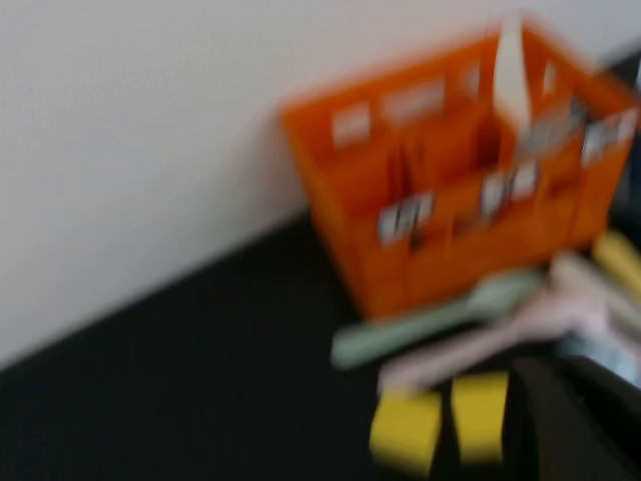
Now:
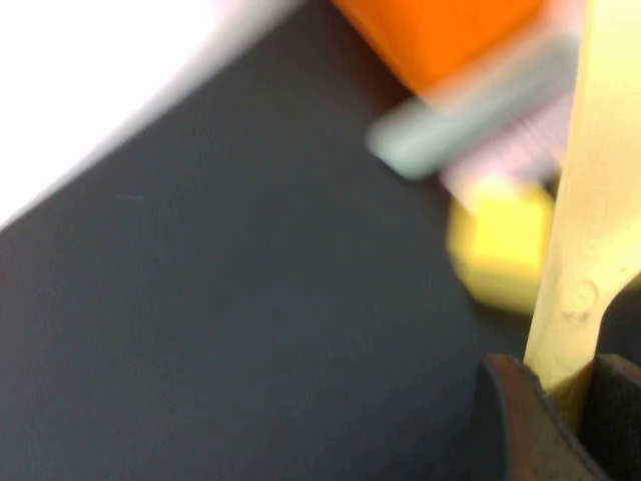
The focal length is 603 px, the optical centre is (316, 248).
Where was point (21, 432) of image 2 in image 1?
out of view
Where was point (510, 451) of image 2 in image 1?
on the gripper
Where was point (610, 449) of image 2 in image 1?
on the gripper
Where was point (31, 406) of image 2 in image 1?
out of view
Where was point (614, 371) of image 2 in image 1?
on the gripper
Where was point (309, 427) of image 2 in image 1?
out of view
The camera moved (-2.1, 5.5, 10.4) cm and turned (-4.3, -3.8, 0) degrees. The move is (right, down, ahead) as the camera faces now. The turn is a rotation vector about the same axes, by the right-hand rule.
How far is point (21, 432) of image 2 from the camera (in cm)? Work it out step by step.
In image 1: out of view, so can't triangulate
Estimated depth ~ 32.8 cm
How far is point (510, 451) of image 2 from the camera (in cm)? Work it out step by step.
In image 1: it moves with the camera, so can't triangulate
Estimated depth ~ 7.8 cm
